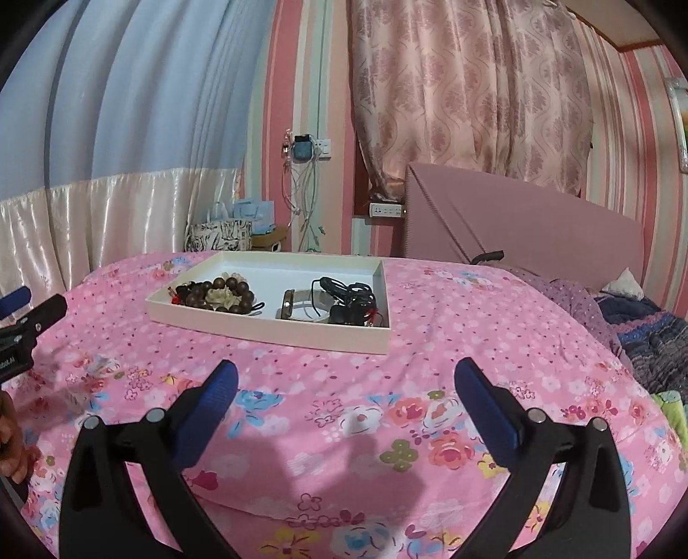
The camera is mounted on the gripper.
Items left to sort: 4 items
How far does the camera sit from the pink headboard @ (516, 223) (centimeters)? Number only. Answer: 104.8
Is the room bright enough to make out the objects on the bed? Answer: Yes, the room is lit well enough for the objects on the bed to be seen.
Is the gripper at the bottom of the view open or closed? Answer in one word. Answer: Open
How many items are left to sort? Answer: 4 items
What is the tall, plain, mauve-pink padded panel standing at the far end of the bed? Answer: It is the bed's headboard.
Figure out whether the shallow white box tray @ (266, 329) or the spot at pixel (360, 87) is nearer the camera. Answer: shallow white box tray @ (266, 329)
